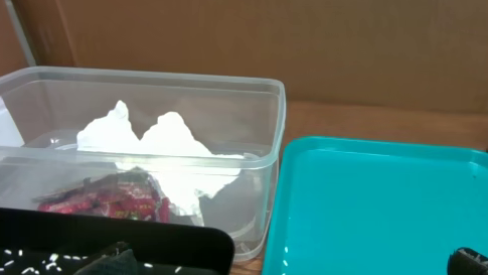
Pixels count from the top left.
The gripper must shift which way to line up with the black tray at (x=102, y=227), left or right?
With the gripper as reference, the black tray at (x=102, y=227) sits to the left.
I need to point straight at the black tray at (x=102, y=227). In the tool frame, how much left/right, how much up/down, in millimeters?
The in-plane displacement from the gripper axis to the black tray at (x=102, y=227) amounts to 161 millimeters to the left and 110 millimeters down.
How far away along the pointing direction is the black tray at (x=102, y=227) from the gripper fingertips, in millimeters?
Along the tool axis, the black tray at (x=102, y=227) sits beyond the tool tip by 144 millimeters.
